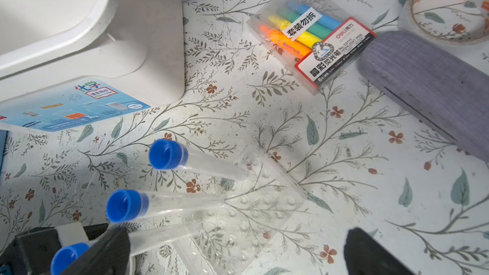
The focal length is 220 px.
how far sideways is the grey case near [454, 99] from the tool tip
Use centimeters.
right by 19.7 centimeters
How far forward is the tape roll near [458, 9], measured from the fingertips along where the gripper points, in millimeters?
218 millimeters
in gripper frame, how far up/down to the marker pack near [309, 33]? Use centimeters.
up by 4.4 centimeters
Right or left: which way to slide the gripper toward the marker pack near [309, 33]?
right
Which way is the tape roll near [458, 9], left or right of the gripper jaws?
right
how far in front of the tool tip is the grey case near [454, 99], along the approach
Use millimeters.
120 millimeters
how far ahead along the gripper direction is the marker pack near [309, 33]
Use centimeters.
23.5 centimeters
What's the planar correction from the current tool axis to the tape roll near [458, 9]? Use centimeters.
right by 26.2 centimeters, up by 7.1 centimeters
